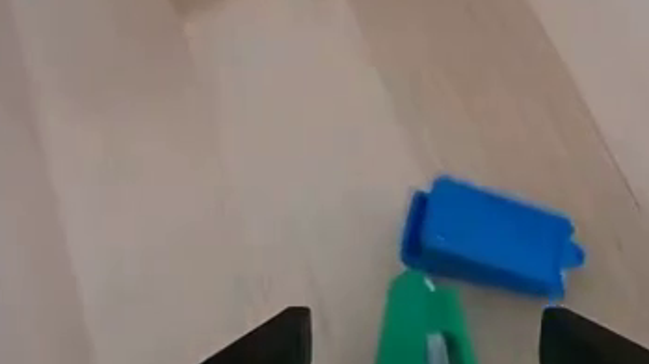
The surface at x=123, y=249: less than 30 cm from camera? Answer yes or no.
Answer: yes
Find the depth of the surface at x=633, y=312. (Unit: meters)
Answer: approximately 0.136 m
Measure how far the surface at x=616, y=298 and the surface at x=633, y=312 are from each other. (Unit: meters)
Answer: approximately 0.005 m
